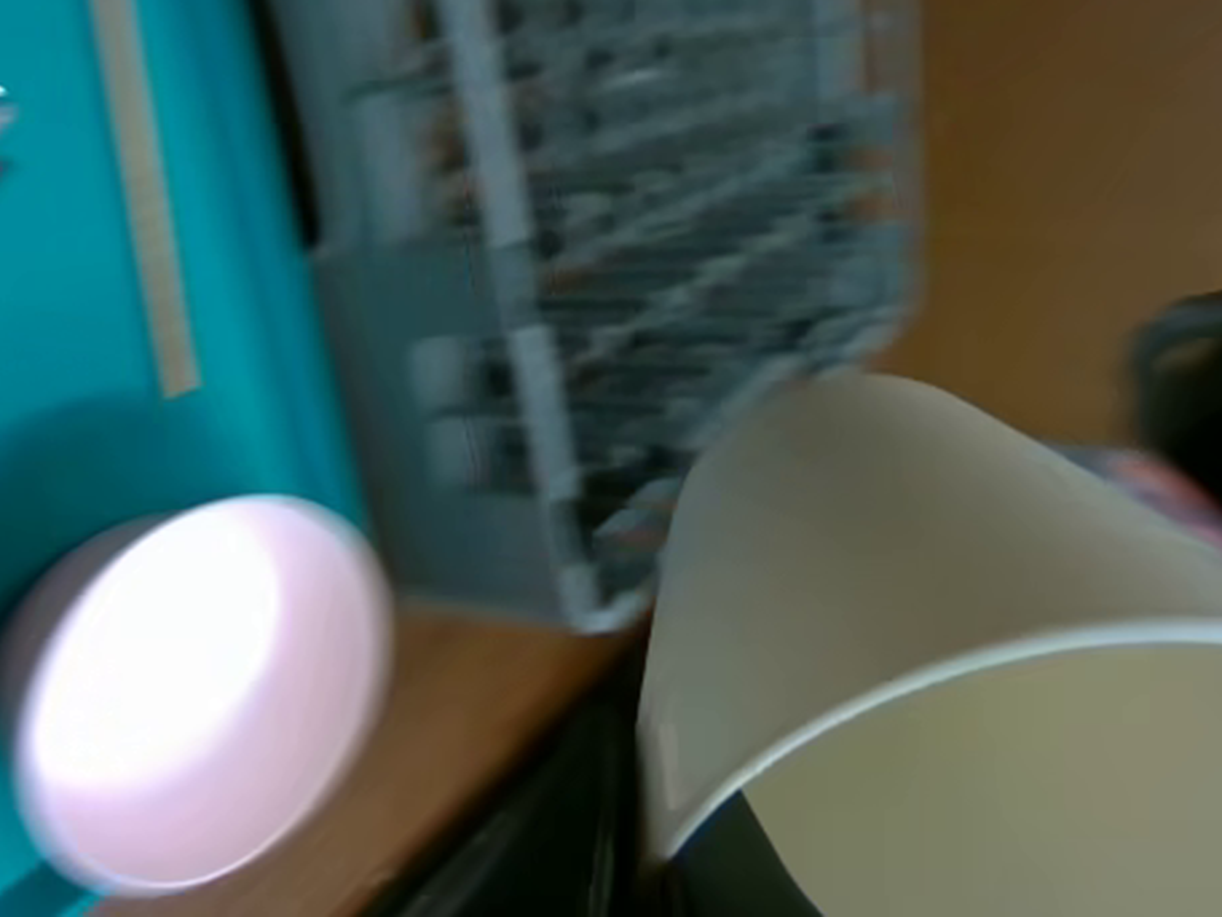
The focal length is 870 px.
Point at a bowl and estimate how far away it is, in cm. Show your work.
Pixel: (191, 666)
Opposite edges: (15, 743), (386, 648)
Apparent size = √((386 - 15)² + (743 - 648)²) = 383 px
Real size ≈ 12.1 cm
Distance from the camera = focal length × real size / apparent size = 870 × 12.1 / 383 = 27.5 cm
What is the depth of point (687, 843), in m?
0.064
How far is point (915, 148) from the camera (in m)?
0.854
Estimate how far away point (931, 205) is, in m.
0.863
